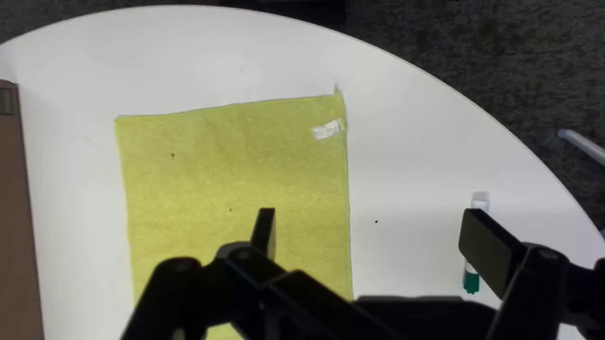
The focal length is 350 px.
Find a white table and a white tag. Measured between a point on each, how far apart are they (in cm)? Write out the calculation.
White table: pixel (411, 165), depth ≈ 44.0 cm
White tag: pixel (327, 129), depth ≈ 44.8 cm
Difference across the image ≈ 11.6 cm
Depth difference = 44.8 − 44.0 = 0.8 cm
Total distance = √(difference across the image² + depth difference²) = √(11.6² + 0.8²) = 11.6 cm
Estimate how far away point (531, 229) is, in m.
0.431
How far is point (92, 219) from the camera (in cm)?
50.3
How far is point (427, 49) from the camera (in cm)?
115.0
